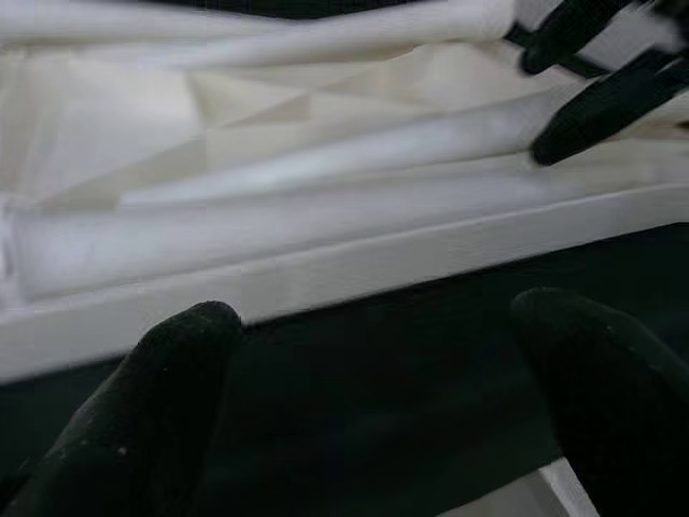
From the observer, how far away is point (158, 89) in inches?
11.79

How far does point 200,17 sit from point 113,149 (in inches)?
5.71

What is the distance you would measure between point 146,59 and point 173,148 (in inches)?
4.03

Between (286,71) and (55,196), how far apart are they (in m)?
0.19

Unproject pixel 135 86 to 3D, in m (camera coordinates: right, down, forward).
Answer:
(-0.145, -0.118, 0.298)

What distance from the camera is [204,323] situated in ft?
0.27

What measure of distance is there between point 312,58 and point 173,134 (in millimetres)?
128

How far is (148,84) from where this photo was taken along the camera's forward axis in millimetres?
300

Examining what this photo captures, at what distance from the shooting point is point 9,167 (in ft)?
0.76

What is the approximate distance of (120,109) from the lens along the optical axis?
283mm

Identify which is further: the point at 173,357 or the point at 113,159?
the point at 113,159

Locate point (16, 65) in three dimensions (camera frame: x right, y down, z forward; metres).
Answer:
(-0.223, -0.131, 0.294)

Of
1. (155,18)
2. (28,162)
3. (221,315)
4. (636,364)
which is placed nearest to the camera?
(636,364)

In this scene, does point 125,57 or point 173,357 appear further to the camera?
point 125,57

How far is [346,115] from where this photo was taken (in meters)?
0.31

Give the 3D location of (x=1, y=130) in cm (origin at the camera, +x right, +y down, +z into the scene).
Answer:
(-20.1, -7.5, 25.3)

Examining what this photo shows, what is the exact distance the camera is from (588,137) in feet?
0.68

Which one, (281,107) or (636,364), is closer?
(636,364)

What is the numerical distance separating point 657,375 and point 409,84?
1.088ft

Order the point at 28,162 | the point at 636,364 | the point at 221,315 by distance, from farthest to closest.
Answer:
the point at 28,162
the point at 221,315
the point at 636,364

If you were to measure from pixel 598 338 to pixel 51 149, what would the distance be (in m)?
0.28

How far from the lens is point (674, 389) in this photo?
5.9 cm

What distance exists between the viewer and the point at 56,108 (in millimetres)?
279
